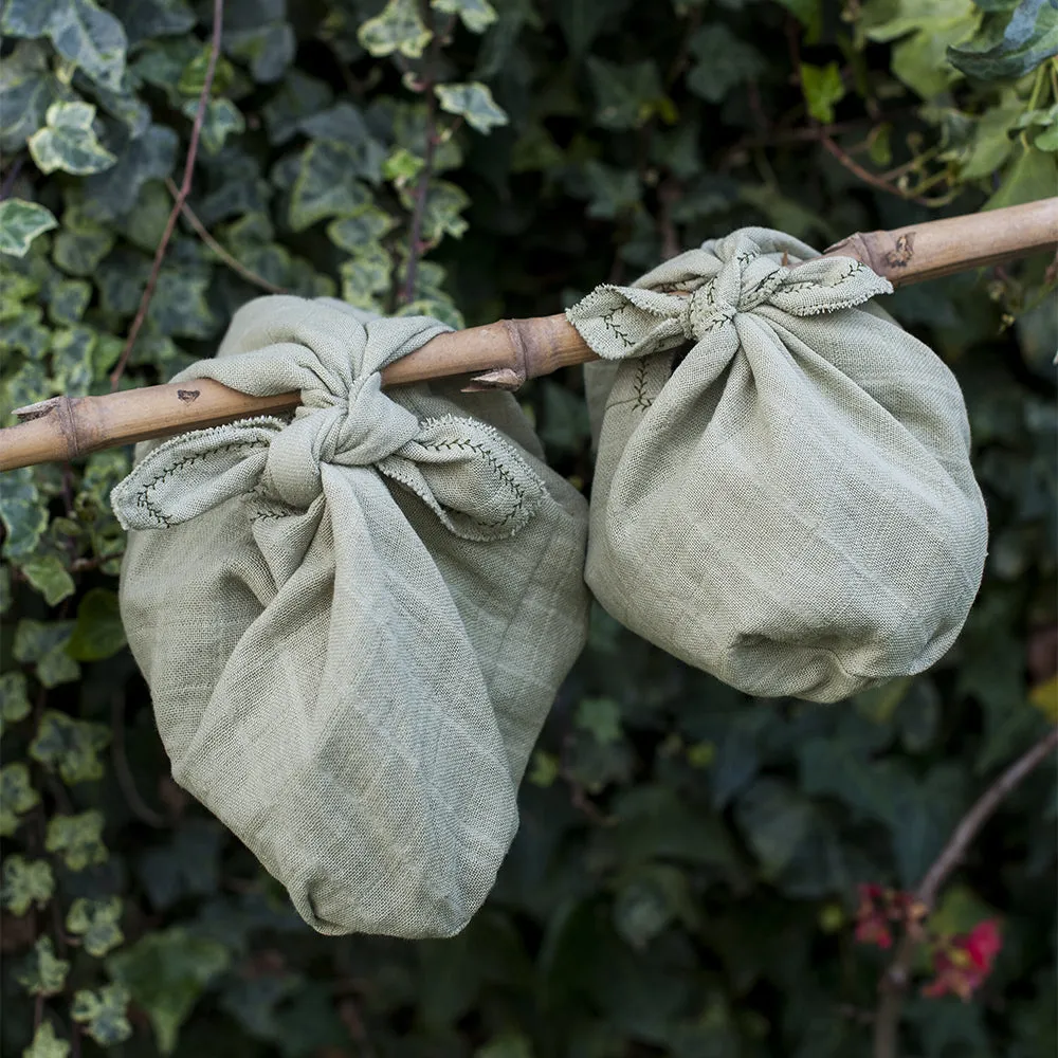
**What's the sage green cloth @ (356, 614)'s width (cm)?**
16.4 cm

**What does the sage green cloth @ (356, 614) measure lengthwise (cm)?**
23.2 cm

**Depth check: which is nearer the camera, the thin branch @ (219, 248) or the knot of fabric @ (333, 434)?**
The knot of fabric

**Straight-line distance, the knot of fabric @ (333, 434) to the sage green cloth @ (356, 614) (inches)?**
2.7 in

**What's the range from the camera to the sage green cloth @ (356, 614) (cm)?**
65.6 cm

